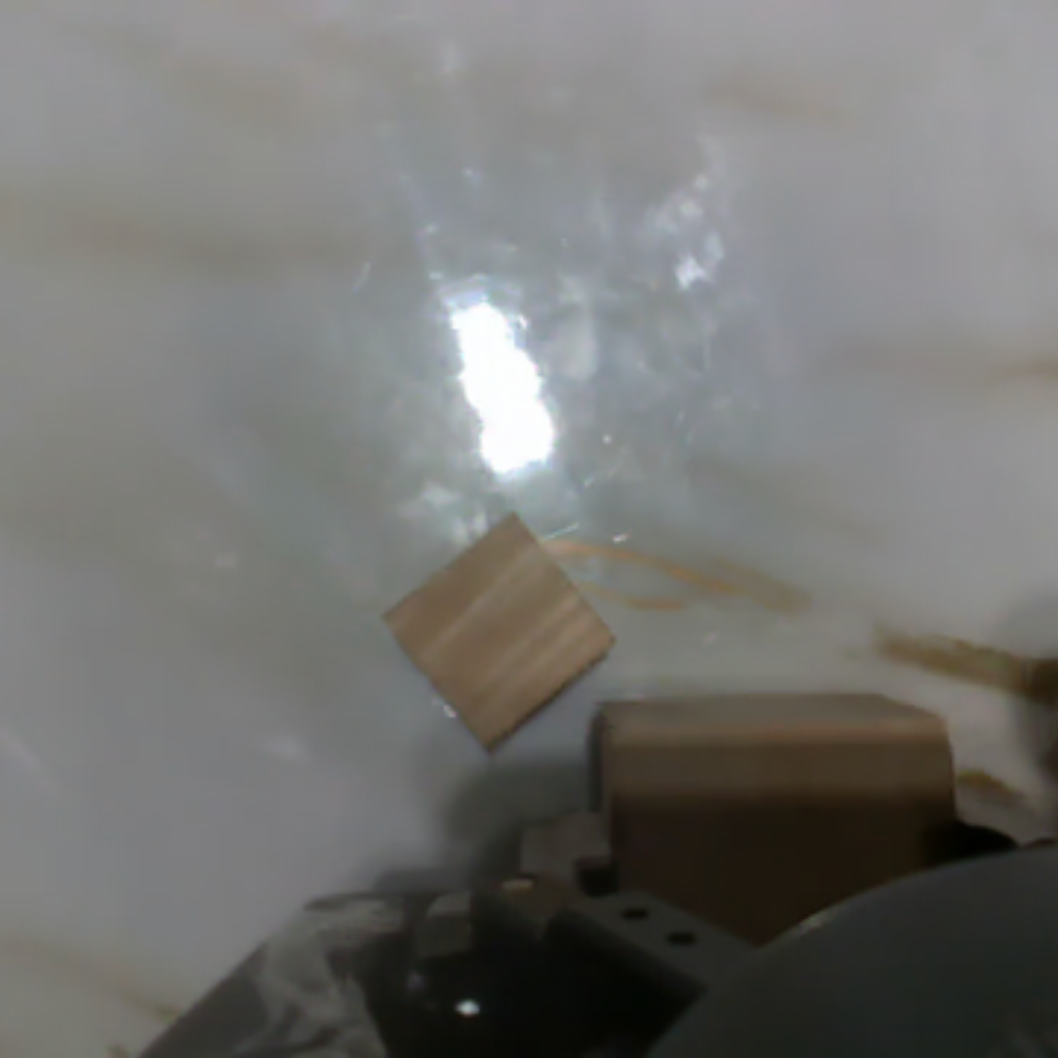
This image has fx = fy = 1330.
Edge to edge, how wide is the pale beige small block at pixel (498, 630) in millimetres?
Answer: Measured across, the pale beige small block at pixel (498, 630) comes to 29 mm.
